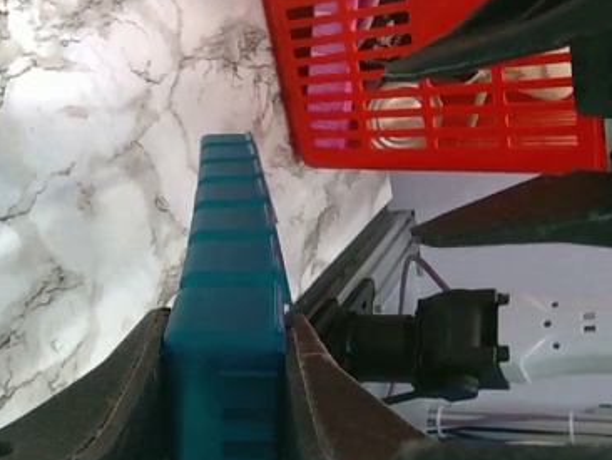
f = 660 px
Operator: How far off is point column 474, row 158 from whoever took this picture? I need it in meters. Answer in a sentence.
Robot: Seen from the camera, point column 474, row 158 lies at a depth of 0.480 meters.
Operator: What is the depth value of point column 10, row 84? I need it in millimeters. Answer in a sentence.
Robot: Measured from the camera, point column 10, row 84 is 265 millimeters away.
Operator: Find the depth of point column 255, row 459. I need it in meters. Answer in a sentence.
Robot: In camera coordinates, point column 255, row 459 has a depth of 0.119 meters.
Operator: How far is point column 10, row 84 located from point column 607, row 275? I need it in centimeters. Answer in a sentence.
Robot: Measured point to point, point column 10, row 84 and point column 607, row 275 are 73.4 centimeters apart.
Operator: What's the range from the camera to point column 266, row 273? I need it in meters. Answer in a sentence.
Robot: From where the picture was taken, point column 266, row 273 is about 0.143 meters away.
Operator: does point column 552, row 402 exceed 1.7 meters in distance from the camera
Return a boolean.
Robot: False
